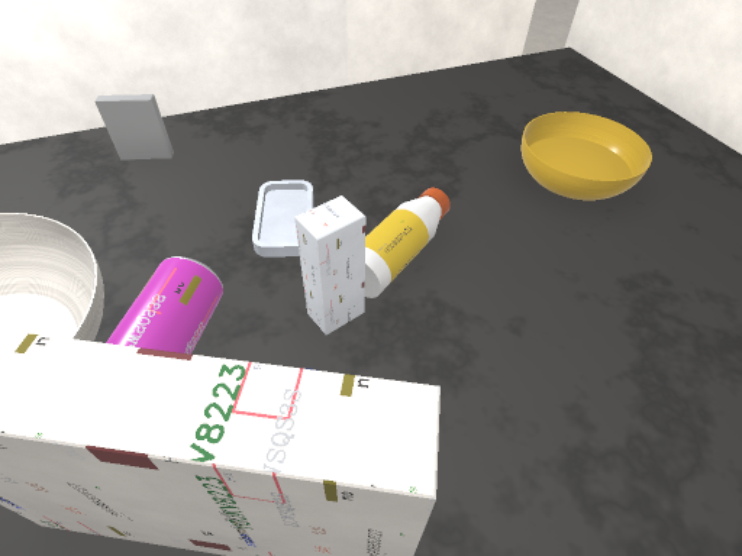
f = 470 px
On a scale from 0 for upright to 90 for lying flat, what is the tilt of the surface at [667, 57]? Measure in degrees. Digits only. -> 0
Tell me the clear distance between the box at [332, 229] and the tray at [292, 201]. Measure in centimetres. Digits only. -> 6
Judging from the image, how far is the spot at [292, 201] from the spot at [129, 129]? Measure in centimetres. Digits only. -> 20
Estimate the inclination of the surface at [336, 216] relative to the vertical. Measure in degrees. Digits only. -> 90
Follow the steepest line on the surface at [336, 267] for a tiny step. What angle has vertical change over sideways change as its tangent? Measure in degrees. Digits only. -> 90
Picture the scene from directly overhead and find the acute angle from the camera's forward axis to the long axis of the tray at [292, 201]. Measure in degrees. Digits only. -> 5
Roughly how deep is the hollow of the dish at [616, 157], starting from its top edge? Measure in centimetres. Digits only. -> 3
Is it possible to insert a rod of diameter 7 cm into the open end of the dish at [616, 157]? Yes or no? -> Yes.
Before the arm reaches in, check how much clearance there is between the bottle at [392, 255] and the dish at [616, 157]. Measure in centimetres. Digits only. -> 11
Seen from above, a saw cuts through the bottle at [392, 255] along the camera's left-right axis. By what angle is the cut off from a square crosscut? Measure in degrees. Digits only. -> 35
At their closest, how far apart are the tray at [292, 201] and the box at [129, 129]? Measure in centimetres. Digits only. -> 13
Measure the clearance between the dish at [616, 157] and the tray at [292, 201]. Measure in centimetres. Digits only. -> 23
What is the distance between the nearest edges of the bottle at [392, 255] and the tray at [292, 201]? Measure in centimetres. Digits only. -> 5
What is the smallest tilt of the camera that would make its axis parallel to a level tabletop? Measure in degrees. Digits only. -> 48
